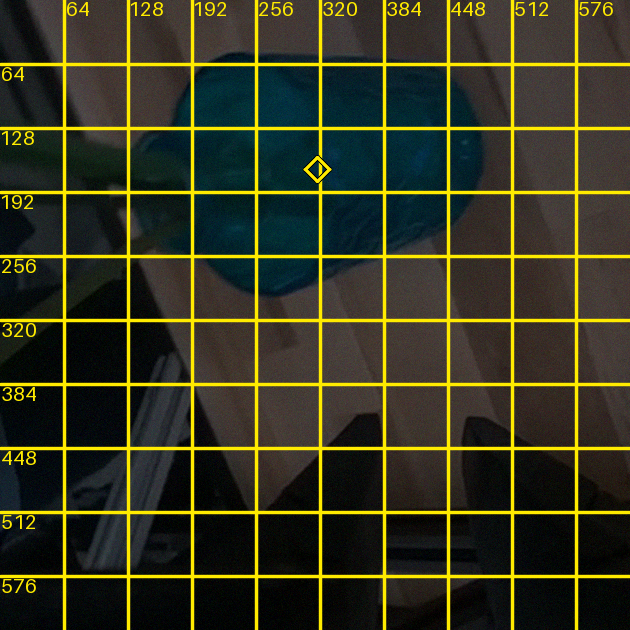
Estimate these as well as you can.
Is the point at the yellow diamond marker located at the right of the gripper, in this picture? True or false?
False.

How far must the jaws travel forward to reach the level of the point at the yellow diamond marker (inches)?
2.2

